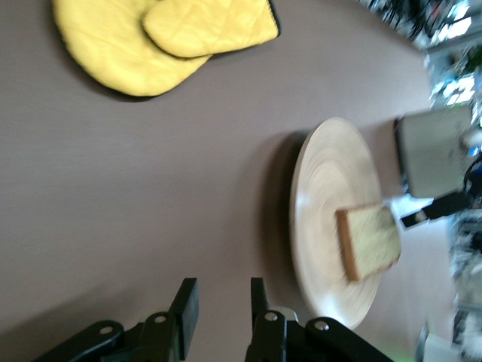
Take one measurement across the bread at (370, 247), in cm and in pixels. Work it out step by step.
Actual size: about 10.8 cm
Endpoints: (363, 206), (375, 272)
Apparent size = sqrt((375 - 363)^2 + (272 - 206)^2) = 67 px
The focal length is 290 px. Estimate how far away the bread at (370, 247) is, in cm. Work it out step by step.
Depth = focal length * actual size / apparent size = 290 * 10.8 / 67 = 46.7 cm
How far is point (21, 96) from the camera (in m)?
0.18
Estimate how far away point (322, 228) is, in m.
0.40
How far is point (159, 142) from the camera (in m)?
0.26
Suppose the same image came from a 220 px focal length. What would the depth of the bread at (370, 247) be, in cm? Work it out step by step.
Depth = focal length * actual size / apparent size = 220 * 10.8 / 67 = 35.5 cm
